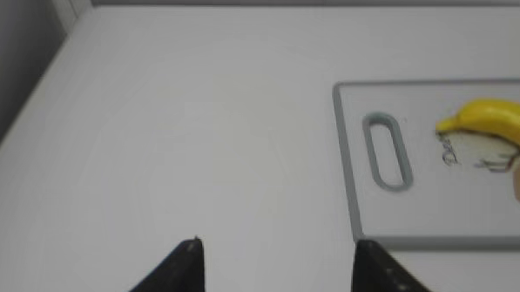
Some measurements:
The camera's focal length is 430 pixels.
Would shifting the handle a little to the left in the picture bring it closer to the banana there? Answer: no
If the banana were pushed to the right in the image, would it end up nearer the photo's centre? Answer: no
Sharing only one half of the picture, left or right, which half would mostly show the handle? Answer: right
